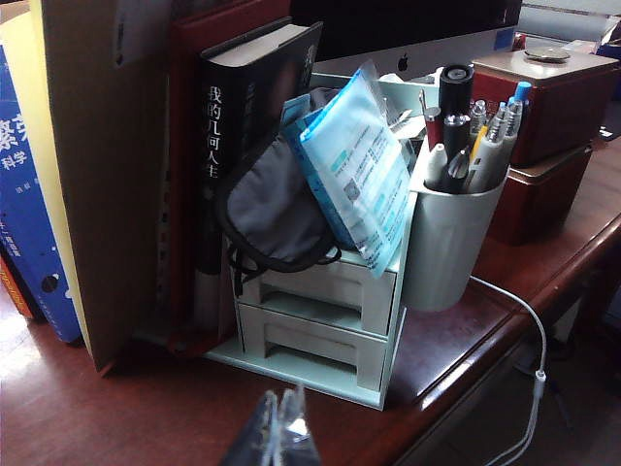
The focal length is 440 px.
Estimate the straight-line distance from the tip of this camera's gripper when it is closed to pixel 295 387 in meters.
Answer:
0.283

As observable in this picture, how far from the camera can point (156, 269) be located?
38.1 cm

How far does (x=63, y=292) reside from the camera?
15.07 inches

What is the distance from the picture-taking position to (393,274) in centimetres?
28.6

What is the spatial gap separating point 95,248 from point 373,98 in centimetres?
21.0

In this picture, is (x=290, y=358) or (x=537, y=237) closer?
(x=290, y=358)

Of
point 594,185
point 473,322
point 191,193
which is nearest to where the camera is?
point 191,193

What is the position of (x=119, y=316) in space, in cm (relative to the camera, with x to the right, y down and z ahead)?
(-16.1, 7.0, 36.3)

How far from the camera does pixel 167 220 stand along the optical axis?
1.145 feet

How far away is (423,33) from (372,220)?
60.4cm

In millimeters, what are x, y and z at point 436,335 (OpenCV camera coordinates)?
(112, 97, 413)

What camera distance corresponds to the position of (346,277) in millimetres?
303

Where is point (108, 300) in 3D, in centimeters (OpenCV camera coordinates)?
(-15.8, 5.2, 33.7)

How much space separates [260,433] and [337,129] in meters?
0.199

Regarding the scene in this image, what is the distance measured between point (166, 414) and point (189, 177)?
18.8 centimetres

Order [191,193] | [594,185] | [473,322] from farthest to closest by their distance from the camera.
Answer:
1. [594,185]
2. [473,322]
3. [191,193]

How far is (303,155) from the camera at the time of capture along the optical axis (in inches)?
10.29

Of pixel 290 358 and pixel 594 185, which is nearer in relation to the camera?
pixel 290 358

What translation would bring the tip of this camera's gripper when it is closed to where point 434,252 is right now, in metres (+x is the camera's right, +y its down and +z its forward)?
(0.084, -0.024, 0.184)

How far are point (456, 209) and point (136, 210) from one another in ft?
0.717

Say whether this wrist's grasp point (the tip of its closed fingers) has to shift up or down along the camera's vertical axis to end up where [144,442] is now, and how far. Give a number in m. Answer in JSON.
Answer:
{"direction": "down", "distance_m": 0.118}

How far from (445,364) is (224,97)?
28.5cm

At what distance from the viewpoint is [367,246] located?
0.894 feet

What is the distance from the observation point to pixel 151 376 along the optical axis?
0.376 metres

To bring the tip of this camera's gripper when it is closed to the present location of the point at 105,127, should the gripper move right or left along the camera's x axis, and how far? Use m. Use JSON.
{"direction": "left", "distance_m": 0.112}

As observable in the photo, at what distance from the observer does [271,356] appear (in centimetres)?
37.9

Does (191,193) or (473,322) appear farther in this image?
(473,322)
